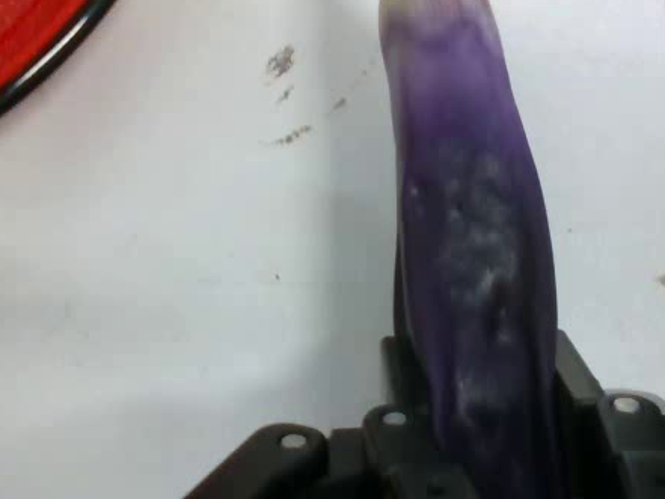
1. Tell me the distance between the eggplant at [474, 252] and the point at [462, 59]. Answer in mm. Digits only.
34
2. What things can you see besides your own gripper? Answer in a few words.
Eggplant, red object with black rim, white surface
3. Is the separation between the point at [486, 121] and the camera under 300 mm? Yes or no?
yes
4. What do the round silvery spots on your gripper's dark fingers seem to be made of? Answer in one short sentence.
They seem to be made of metal.
5. depth check: the point at [566, 56] vs the eggplant at [474, 252], which is farther
point at [566, 56]
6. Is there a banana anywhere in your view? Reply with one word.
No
